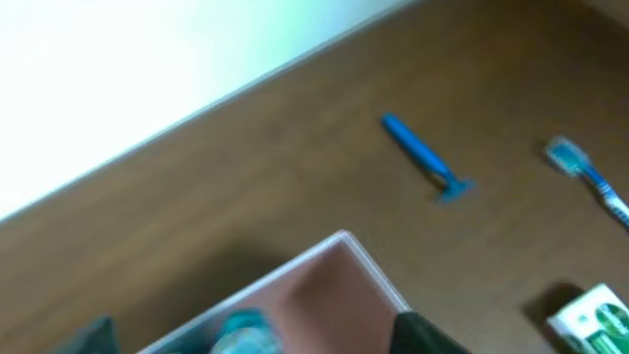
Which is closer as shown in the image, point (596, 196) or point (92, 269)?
point (92, 269)

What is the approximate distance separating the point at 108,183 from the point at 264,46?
22.1 cm

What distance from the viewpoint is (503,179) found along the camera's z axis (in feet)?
1.66

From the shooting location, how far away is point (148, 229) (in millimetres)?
438

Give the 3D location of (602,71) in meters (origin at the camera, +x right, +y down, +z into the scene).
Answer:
(0.343, -0.127, 0.600)

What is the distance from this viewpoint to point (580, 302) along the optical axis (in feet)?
1.36

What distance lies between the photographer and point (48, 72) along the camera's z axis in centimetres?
34.9

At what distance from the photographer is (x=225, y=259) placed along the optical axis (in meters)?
0.43

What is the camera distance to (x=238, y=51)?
48.5 centimetres

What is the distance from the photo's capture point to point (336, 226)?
0.46m

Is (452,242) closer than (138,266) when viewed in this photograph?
No

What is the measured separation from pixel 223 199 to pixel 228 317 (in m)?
0.16

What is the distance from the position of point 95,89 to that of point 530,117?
46.2cm

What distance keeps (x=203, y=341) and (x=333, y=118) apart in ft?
0.94

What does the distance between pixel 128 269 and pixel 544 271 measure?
385mm

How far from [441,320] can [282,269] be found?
6.59 inches

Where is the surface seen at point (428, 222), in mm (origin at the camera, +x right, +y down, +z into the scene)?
(109, 44, 471)

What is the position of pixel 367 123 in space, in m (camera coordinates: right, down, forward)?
(0.057, -0.060, 0.529)

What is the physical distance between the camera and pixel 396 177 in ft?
1.62

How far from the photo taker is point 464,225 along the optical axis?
1.555 ft

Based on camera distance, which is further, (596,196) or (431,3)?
(431,3)

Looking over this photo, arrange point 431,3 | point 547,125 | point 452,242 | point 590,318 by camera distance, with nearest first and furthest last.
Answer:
point 590,318 → point 452,242 → point 547,125 → point 431,3

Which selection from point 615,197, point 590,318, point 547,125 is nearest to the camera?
point 590,318
